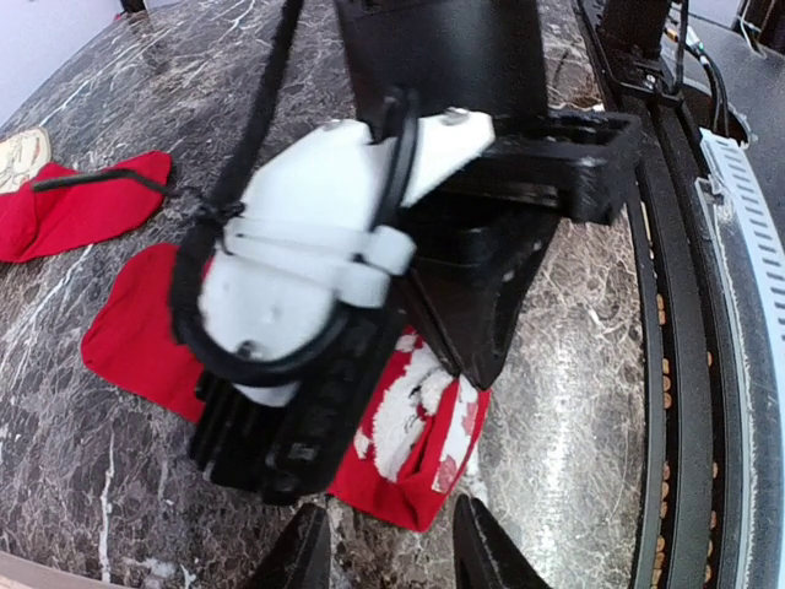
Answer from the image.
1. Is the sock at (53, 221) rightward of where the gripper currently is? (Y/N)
N.
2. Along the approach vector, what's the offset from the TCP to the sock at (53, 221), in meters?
Approx. 0.185 m.
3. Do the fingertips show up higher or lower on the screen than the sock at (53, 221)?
Lower.
